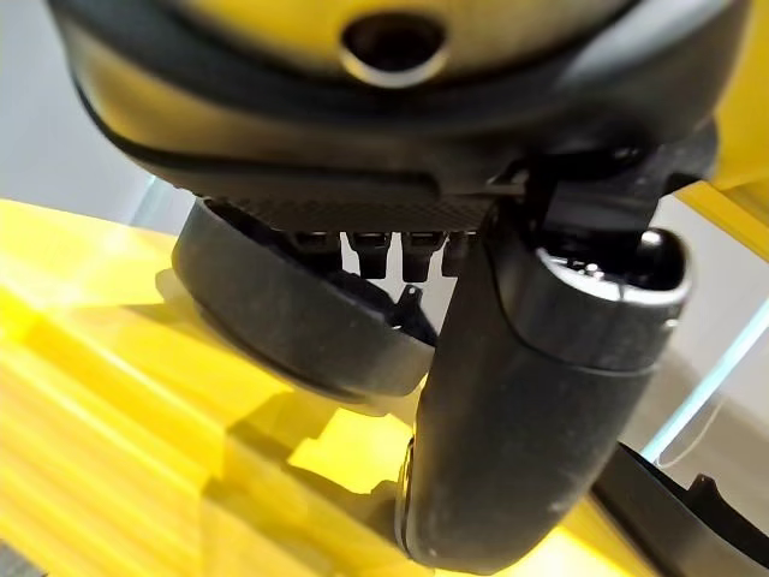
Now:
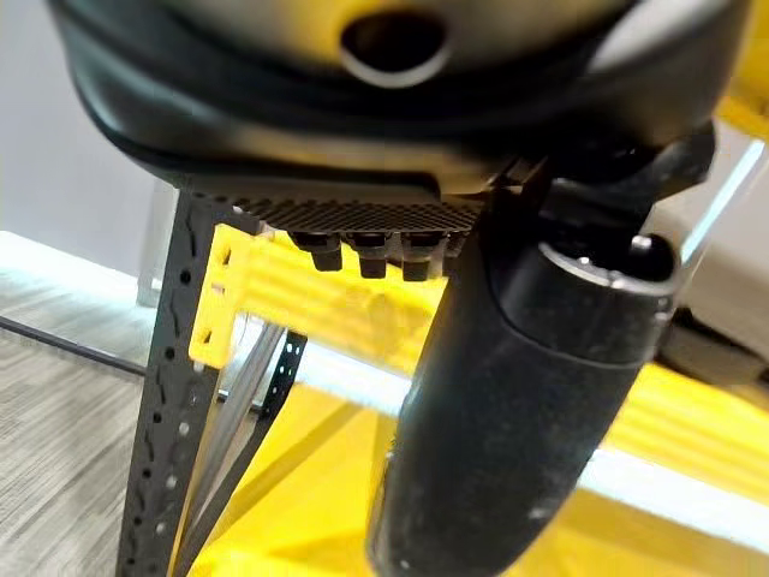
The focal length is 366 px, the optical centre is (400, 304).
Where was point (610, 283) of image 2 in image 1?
moved
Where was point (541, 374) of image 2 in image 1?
on the gripper
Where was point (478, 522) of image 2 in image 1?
on the gripper
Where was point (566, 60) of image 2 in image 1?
on the gripper
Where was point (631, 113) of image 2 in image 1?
on the gripper
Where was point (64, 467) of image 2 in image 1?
out of view
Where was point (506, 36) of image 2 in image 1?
on the gripper
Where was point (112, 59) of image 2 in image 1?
on the gripper
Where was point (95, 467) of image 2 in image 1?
out of view
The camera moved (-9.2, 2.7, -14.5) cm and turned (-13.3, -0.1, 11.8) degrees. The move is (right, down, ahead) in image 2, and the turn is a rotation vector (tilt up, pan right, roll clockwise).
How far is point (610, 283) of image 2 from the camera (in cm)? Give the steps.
Same point in image 1: it moved, so can't triangulate
Depth ≈ 4.8 cm
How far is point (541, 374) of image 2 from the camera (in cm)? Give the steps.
Same point in image 1: it moves with the camera, so can't triangulate
Depth ≈ 5.4 cm
